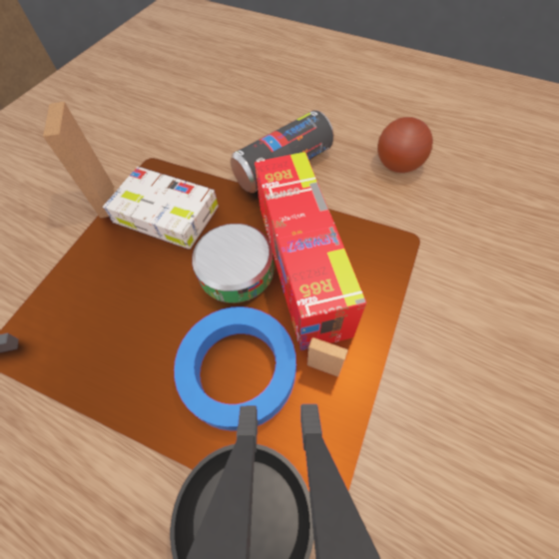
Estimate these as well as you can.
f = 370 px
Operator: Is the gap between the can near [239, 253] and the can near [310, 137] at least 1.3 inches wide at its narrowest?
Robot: yes
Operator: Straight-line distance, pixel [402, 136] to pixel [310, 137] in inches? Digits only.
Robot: 4.3
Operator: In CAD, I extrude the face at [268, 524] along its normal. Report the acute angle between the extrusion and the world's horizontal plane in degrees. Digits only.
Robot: 90
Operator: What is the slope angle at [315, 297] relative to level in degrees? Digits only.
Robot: 0
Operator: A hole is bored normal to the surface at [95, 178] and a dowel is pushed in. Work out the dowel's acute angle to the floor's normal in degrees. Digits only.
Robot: 90
